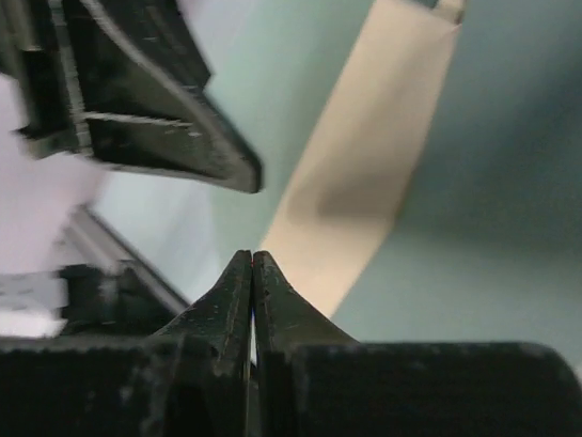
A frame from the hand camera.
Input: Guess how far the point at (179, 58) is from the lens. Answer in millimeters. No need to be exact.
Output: 174
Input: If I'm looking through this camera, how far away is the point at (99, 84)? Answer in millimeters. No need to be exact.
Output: 184
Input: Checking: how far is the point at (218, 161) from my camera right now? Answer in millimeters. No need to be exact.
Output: 179
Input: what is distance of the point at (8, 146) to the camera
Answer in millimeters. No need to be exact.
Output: 669
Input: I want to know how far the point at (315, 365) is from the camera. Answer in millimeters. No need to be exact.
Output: 35
